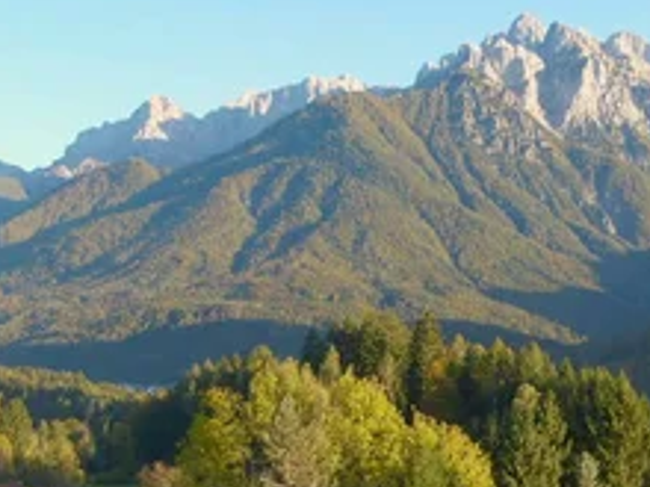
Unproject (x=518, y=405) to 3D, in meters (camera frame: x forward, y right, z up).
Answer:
(47.92, 8.25, -6.97)

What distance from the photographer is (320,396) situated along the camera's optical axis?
5230 cm

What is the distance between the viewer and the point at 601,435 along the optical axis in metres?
48.2

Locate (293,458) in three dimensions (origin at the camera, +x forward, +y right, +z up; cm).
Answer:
(3915, -100, -739)

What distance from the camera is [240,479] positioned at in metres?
52.4

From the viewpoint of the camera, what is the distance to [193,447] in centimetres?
5563

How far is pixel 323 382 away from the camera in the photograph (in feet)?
210

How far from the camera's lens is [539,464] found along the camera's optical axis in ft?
148

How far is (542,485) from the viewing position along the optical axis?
4424 cm

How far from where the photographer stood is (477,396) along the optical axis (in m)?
71.1

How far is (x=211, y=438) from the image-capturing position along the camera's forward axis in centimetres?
5445

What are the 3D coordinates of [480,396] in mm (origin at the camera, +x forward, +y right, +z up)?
(70836, 9739, -9707)
